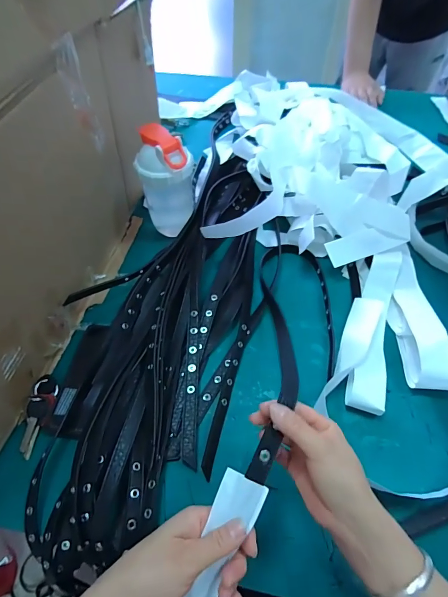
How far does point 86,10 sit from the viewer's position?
1.374 ft

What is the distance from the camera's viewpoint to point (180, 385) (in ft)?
1.608

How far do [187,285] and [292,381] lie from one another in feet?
0.865

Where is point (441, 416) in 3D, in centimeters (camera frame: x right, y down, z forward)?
(29.6, 16.0, 46.7)

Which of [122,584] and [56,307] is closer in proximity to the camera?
[122,584]

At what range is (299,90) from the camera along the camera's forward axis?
2.627 ft

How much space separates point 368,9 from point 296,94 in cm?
34.9

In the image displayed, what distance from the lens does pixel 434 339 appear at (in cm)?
47.8

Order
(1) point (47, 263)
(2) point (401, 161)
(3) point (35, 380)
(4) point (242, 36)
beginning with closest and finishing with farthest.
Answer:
(1) point (47, 263), (3) point (35, 380), (2) point (401, 161), (4) point (242, 36)

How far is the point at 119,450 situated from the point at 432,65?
5.112ft

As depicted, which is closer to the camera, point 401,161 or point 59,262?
point 59,262

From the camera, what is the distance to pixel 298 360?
51.4cm

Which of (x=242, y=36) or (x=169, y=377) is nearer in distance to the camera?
(x=169, y=377)

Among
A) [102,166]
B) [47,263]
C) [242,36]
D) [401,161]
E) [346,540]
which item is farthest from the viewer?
[242,36]

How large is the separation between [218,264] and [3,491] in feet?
1.477

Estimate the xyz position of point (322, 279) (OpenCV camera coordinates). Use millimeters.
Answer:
(171, -33, 596)

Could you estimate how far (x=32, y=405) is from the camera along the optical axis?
18.15 inches

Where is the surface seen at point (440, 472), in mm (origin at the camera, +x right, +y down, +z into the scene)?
(269, 216, 427)

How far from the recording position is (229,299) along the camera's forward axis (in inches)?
22.15

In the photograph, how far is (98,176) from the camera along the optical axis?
1.770ft

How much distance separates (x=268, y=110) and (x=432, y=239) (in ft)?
1.446

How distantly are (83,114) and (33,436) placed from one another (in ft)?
1.420

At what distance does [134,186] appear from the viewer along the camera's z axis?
27.09 inches
